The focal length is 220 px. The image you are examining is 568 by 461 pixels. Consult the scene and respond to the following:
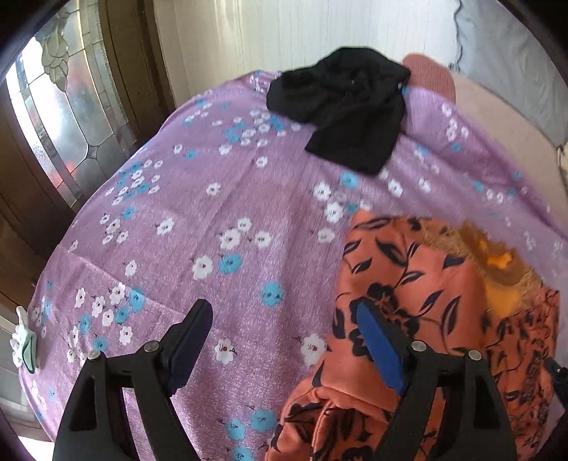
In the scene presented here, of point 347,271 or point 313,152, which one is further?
point 313,152

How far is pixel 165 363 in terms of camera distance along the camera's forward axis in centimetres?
6.3

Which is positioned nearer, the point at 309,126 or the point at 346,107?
the point at 346,107

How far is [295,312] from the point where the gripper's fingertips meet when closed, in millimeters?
66

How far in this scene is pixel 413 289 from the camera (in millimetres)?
176

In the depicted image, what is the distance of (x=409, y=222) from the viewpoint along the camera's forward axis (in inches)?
8.75

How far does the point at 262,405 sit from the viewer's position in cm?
14.1

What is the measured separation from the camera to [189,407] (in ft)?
0.439

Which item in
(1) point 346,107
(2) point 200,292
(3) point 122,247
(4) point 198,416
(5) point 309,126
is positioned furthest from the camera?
(5) point 309,126

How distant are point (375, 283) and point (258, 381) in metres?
0.131

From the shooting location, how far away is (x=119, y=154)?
58.5cm

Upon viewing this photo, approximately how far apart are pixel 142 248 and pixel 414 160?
1.413 feet

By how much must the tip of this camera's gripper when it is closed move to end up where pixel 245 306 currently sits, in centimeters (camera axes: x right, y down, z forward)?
(-3.5, 2.3, 6.2)

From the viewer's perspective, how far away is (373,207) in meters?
0.259

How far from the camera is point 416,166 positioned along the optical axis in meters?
0.298

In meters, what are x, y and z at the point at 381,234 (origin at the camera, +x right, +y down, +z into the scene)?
(0.098, -0.010, 0.202)

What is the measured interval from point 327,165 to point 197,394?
32.1 cm

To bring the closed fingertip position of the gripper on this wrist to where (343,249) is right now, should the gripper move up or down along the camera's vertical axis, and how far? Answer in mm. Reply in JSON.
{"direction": "up", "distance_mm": 29}

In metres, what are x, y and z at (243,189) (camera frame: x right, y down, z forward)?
(-0.053, -0.073, 0.278)

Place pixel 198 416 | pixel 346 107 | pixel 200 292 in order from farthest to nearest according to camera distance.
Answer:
pixel 346 107
pixel 200 292
pixel 198 416

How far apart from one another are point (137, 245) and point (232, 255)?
0.436 ft

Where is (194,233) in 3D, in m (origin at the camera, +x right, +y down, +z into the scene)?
(-0.105, -0.013, 0.241)

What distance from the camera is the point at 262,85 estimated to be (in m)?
0.448

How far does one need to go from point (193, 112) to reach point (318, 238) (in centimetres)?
44.2

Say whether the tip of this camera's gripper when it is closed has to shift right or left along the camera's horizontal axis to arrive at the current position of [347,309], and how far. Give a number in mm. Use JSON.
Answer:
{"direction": "right", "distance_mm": 50}

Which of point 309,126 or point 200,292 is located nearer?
point 200,292

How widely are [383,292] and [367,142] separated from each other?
0.817ft
